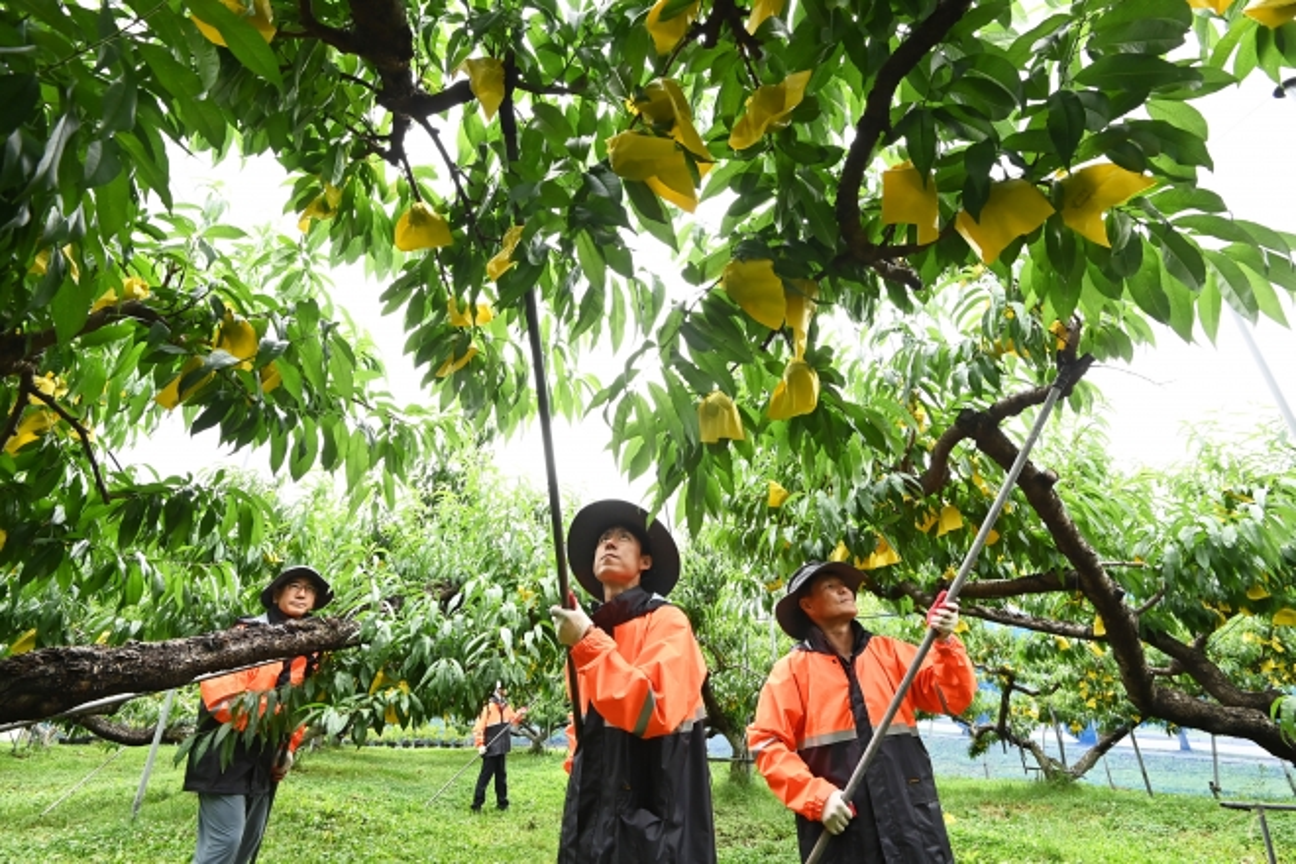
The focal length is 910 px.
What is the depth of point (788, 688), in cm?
325.6
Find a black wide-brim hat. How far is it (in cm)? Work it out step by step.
Position in the image: (635, 525)
Edges: (568, 529), (678, 562)
Apparent span = sqrt((678 - 568)**2 + (562 - 529)**2) = 115 px
Real span ~ 38.5 cm
Depth = focal length * real span / apparent span = 910 * 38.5 / 115 = 304.7 cm
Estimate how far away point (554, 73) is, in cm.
193.6
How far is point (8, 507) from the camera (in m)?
2.567
